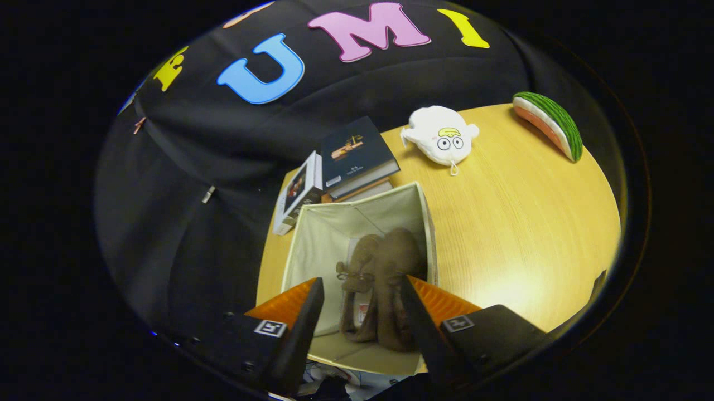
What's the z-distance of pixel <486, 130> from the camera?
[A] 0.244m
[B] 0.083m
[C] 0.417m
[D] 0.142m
C
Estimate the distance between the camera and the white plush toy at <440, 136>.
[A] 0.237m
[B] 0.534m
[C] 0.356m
C
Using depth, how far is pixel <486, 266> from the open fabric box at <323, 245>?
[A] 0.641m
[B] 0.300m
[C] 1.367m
B
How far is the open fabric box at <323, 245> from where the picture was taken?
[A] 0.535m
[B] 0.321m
B
